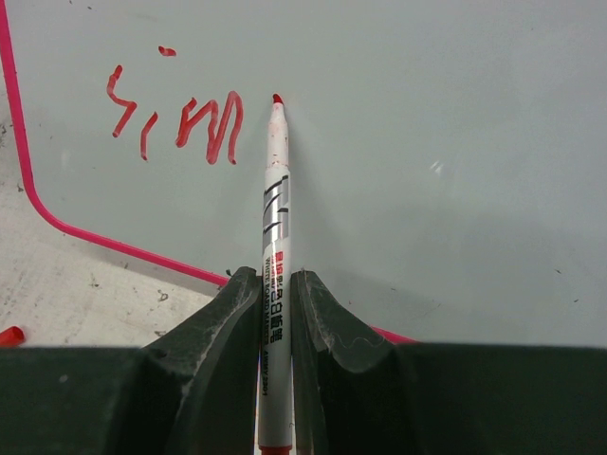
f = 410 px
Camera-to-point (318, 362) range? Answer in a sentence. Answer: That's 6.7 centimeters.
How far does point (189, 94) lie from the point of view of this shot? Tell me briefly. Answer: Estimated at 16.9 centimeters.
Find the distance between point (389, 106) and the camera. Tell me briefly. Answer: Approximately 15.6 centimeters.
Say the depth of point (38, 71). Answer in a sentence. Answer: Point (38, 71) sits about 17.6 centimeters away.
